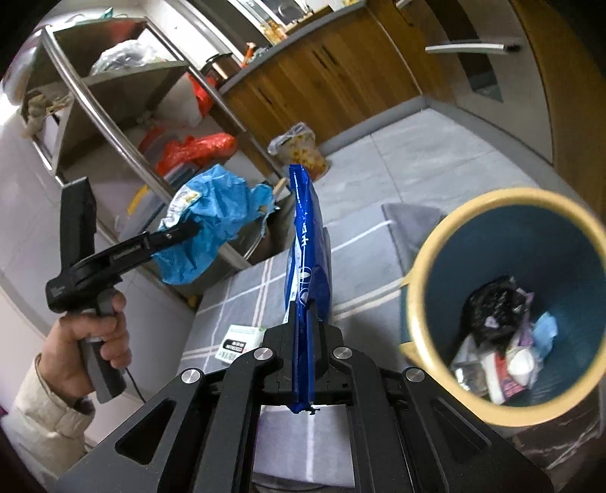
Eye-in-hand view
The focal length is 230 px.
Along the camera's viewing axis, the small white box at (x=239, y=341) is 13.8 in out.
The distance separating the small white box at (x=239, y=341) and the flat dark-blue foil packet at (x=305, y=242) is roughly 11.2 in.
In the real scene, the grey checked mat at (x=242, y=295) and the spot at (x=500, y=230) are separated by 18.8 in, point to point.
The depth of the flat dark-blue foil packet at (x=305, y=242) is 5.3 in.
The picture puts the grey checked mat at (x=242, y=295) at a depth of 18.6 in.
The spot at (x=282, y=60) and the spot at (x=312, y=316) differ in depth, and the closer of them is the spot at (x=312, y=316).
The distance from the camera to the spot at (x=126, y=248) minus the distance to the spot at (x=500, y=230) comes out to -2.9 in.
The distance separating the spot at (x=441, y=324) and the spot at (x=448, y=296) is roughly 1.6 in.
